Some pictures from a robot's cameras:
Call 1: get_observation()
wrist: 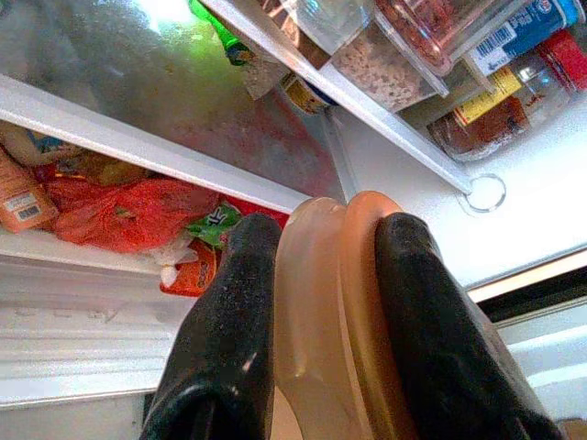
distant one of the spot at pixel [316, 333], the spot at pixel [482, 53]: the spot at pixel [482, 53]
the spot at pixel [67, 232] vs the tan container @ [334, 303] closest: the tan container @ [334, 303]
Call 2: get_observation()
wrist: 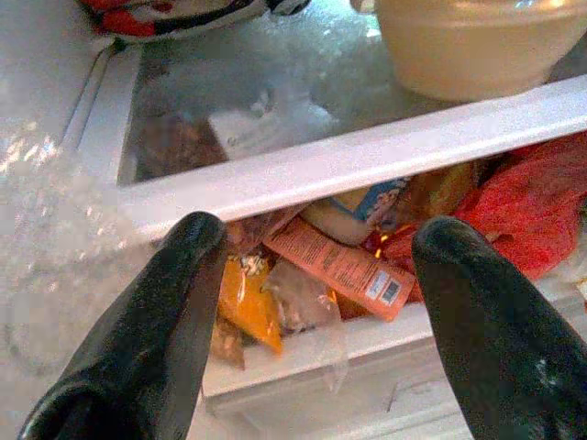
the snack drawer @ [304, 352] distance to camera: 0.378 meters
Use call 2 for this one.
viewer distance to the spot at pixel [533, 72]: 0.206 meters
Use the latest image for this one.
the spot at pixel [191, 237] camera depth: 0.086 meters
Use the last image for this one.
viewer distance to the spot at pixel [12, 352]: 0.139 meters
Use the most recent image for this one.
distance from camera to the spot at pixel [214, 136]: 0.288 meters
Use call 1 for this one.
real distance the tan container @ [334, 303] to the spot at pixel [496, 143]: 0.436 meters
